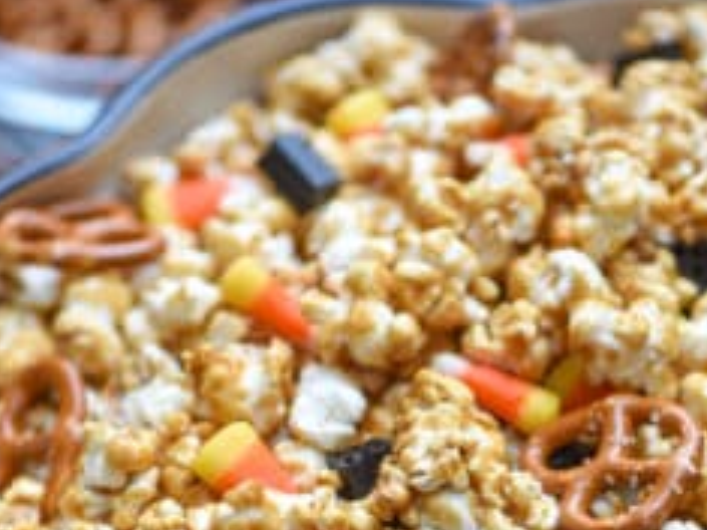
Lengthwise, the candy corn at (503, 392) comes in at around 0.02 m.
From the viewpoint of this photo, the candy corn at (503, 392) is 0.53 m away.
